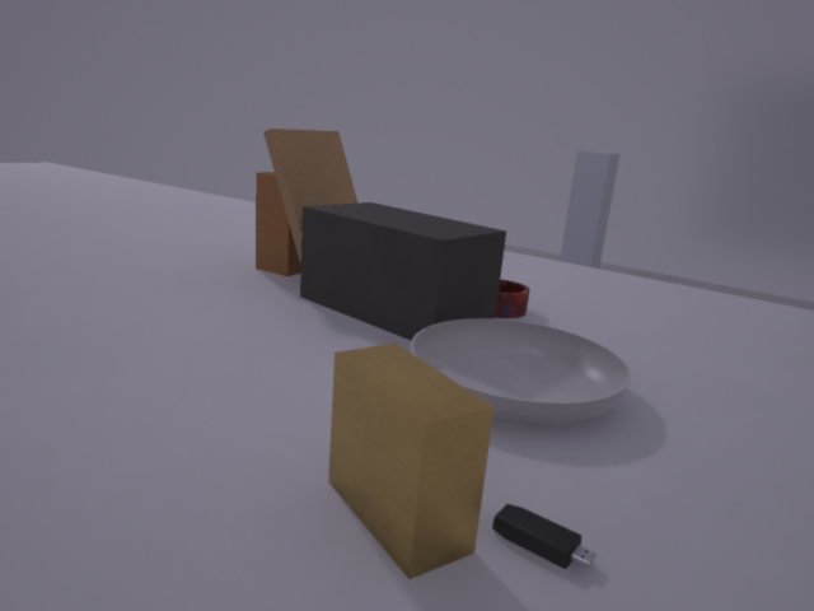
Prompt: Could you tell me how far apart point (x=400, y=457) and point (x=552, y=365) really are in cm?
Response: 21.8

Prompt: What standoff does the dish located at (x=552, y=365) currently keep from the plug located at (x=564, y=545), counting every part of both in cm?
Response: 7.0

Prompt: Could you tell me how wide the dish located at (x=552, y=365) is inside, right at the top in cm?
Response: 12.8

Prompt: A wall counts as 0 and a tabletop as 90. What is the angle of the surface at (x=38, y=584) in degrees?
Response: 90

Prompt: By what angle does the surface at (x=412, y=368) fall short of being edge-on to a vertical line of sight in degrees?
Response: 90

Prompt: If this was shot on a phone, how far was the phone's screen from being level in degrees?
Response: 73

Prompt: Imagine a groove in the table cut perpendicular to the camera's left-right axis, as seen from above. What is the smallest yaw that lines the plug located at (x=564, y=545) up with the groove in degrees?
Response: 55

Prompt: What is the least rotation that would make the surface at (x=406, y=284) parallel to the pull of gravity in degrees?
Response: 0

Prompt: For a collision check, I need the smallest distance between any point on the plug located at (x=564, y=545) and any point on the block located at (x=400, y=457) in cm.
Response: 1.3

